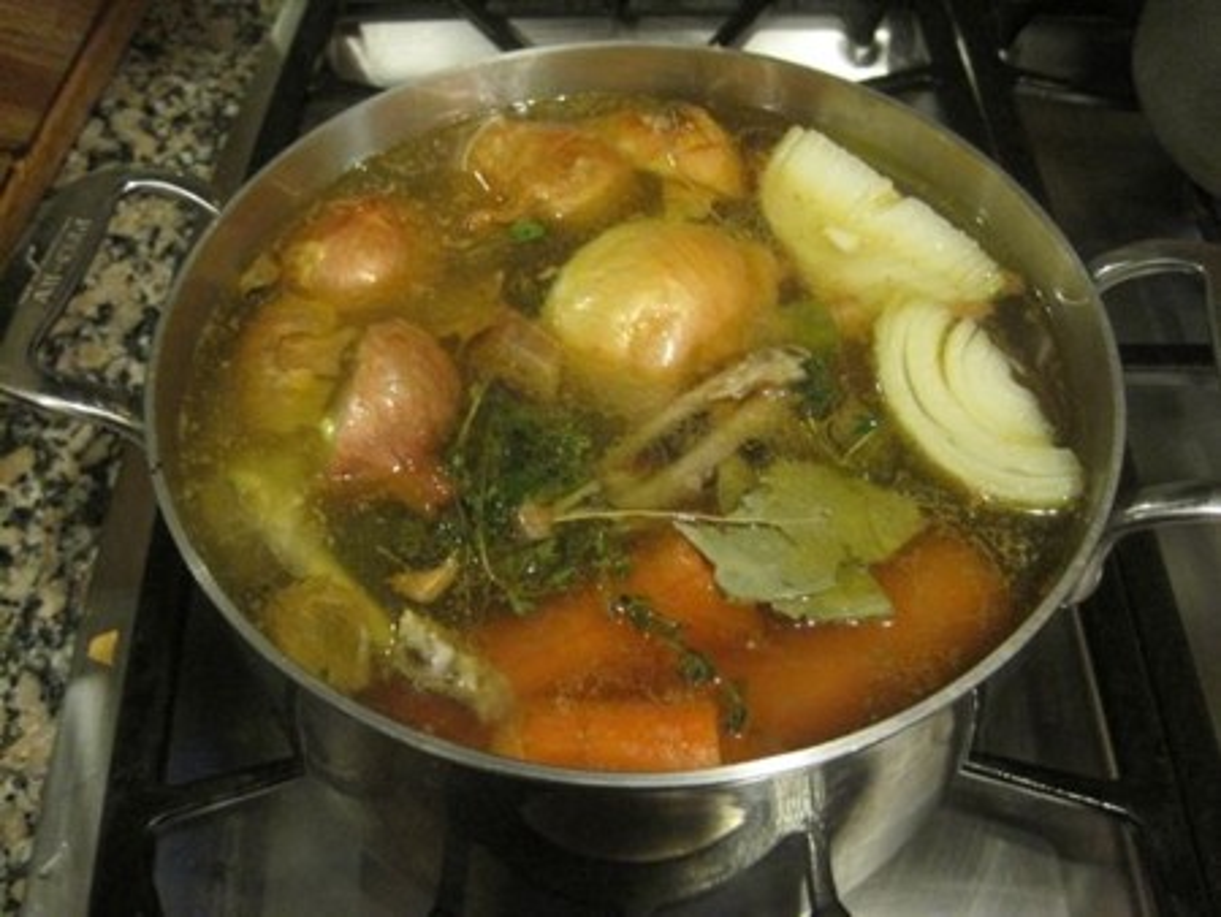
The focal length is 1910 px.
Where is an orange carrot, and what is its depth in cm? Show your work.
Pixel: (614, 641)
Edge pixels: (489, 660), (752, 606)
Size in the image = √((752 - 489)² + (660 - 606)²) = 268 px
True size ≈ 7.7 cm
Depth = focal length × true size / size in the image = 1910 × 7.7 / 268 = 54.9 cm
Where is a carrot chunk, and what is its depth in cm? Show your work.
Pixel: (875, 649)
Edge pixels: (728, 750), (999, 573)
Size in the image = √((999 - 728)² + (750 - 573)²) = 324 px
True size ≈ 9.2 cm
Depth = focal length × true size / size in the image = 1910 × 9.2 / 324 = 54.2 cm
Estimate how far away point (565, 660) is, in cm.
54.0
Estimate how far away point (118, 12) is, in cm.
74.0
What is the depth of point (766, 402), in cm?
59.0
